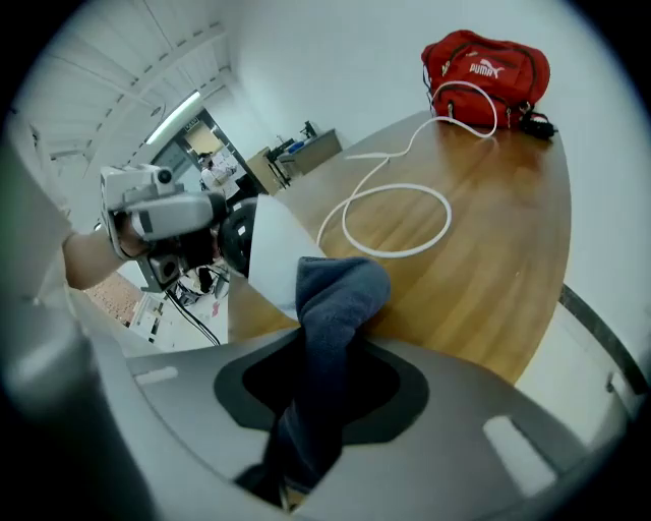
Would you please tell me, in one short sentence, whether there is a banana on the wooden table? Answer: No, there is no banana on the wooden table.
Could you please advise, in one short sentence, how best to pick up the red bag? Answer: Please grasp it firmly by a strap or handle and lift it slowly, keeping clear of the white cable.
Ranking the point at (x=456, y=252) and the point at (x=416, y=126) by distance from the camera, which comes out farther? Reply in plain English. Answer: That's the point at (x=416, y=126).
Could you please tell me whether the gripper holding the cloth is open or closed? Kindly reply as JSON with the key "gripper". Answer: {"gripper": "closed"}
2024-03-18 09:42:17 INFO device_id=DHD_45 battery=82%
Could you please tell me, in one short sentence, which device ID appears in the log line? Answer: The device ID in the log line is DHD_45.
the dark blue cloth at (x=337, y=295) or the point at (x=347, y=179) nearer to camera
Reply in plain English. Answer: The dark blue cloth at (x=337, y=295), it seems.
